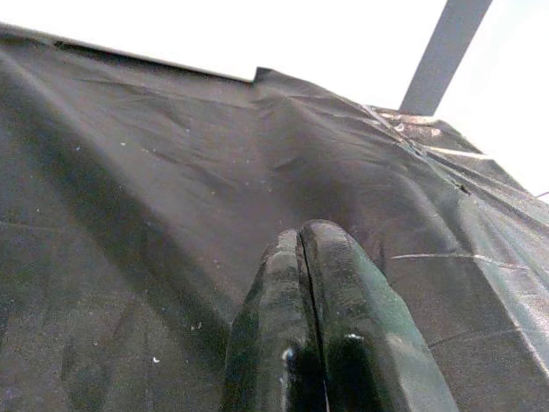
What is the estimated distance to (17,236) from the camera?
0.601ft

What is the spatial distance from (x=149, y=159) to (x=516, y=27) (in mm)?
687

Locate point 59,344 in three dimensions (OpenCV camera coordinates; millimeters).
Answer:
(-88, 57, 146)

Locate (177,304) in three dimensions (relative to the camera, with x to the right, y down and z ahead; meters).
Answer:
(-0.045, 0.046, 0.166)

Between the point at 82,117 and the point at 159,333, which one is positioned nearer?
the point at 159,333

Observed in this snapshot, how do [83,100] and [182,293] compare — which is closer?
[182,293]

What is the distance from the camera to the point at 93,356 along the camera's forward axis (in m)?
0.146

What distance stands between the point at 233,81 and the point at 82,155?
301 millimetres

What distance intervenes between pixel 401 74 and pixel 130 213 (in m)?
0.598

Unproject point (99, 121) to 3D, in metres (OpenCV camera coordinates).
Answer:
(-0.144, -0.070, 0.291)

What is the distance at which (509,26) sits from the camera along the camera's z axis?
2.030 feet

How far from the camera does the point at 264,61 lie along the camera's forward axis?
580mm

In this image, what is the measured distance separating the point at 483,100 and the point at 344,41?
316 mm

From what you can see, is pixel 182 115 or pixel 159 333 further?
pixel 182 115

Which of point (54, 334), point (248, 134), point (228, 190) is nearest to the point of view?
point (54, 334)

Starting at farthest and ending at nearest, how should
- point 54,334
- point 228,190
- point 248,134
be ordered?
point 248,134, point 228,190, point 54,334

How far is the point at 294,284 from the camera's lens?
0.225ft

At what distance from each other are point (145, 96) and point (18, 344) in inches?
11.54

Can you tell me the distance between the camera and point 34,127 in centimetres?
25.3

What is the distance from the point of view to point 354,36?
59.6 centimetres

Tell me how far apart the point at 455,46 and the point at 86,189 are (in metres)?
0.668

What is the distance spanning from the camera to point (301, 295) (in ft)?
0.219

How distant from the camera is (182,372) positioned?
14.4 centimetres
